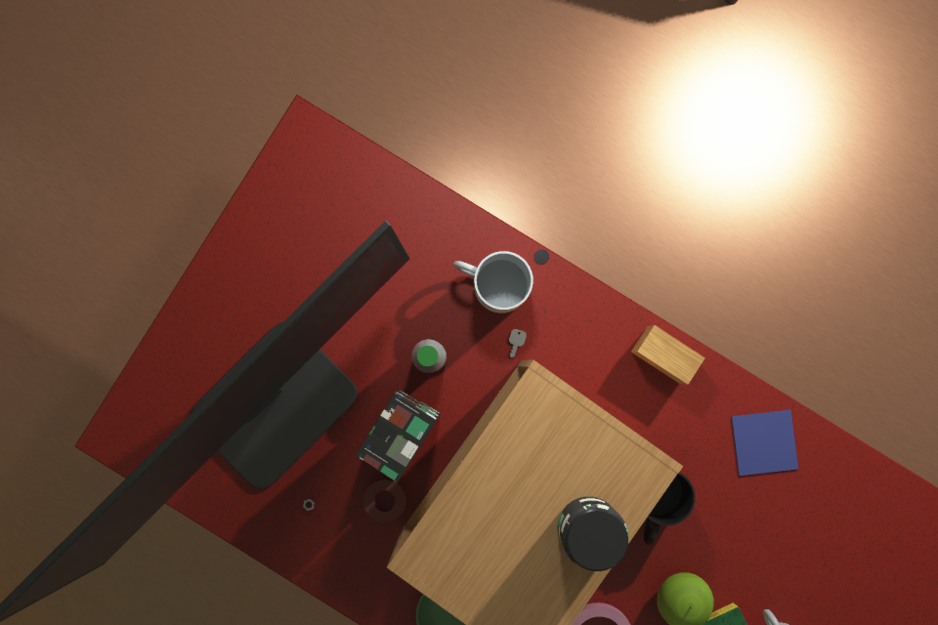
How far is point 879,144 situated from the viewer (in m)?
2.301

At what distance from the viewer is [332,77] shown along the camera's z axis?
2.308 meters

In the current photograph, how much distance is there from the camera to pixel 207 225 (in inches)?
90.31

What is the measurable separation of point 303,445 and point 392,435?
0.726ft

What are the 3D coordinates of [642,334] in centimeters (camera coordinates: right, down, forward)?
(26.6, 3.4, 165.7)

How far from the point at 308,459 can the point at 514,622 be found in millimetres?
470

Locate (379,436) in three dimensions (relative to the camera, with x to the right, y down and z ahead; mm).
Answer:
(-123, 169, 1479)

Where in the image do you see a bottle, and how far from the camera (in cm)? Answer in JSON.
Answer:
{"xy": [429, 355], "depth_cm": 154.5}

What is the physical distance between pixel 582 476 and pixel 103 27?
5.164ft

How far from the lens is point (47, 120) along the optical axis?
230.4 centimetres

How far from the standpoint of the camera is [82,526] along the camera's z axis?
1131 mm

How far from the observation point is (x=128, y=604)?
2.257 meters

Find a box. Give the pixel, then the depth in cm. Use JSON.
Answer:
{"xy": [398, 435], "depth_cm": 147.9}

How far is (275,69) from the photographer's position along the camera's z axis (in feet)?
7.576

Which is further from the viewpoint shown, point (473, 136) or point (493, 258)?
point (473, 136)

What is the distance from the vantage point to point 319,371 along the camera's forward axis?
164.7 centimetres

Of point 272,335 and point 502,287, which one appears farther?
point 502,287

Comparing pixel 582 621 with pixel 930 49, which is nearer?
pixel 582 621

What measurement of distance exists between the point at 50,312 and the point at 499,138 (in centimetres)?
102.3
